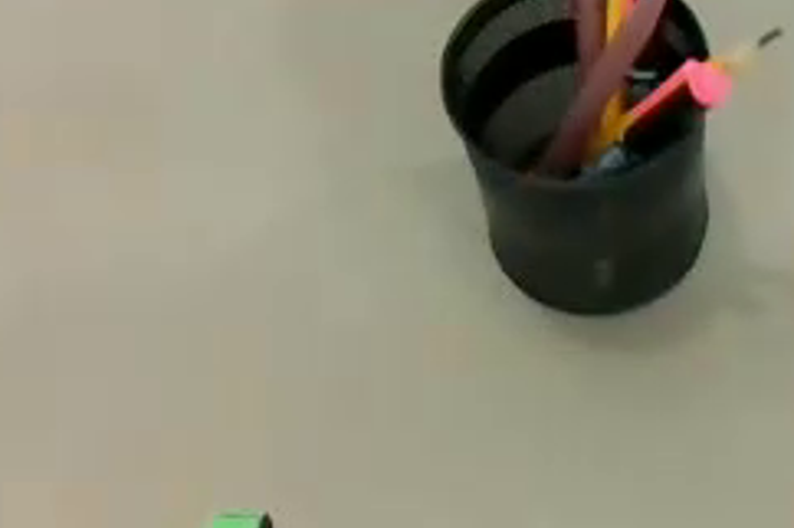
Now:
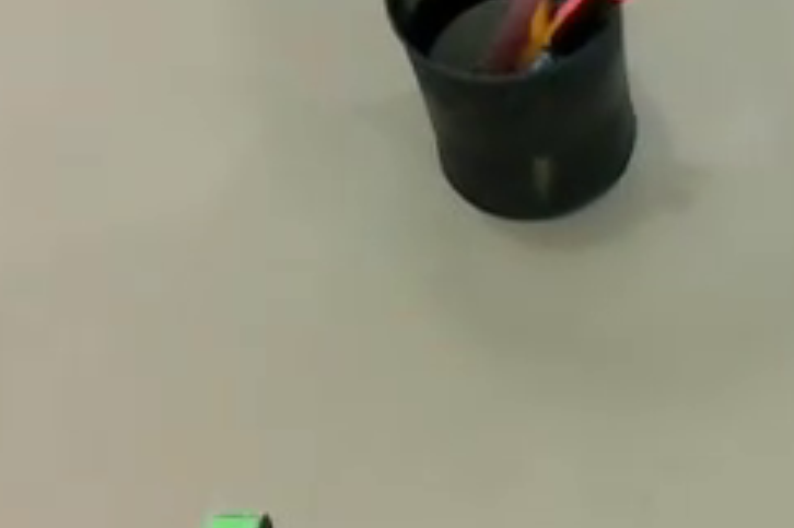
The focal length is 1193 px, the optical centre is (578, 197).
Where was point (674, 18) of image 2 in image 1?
[760, 99]
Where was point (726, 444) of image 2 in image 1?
out of view
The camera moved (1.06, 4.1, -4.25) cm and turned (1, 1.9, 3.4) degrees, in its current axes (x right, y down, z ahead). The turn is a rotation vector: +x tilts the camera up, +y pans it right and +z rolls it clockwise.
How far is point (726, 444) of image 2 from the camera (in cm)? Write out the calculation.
Match in image 1: out of view, so can't triangulate
Depth by eye ≈ 42.0 cm
